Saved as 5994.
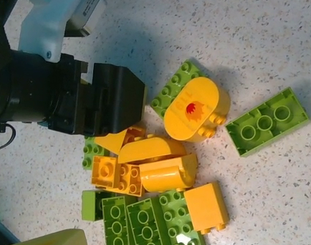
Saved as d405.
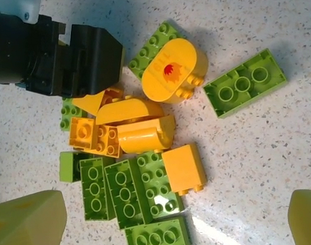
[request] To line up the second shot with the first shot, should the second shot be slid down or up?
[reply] down
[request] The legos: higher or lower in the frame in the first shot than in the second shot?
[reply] lower
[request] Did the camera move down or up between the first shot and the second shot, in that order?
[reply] down
